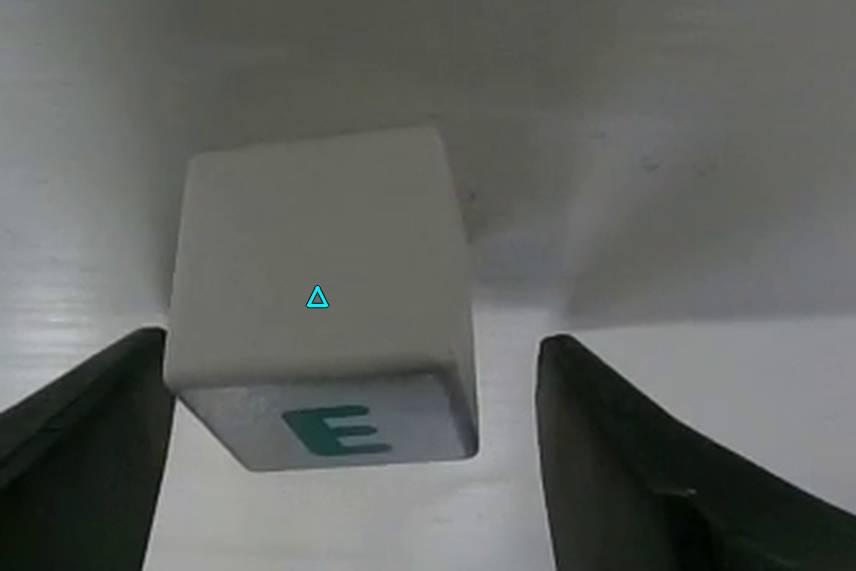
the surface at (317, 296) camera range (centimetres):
10.5
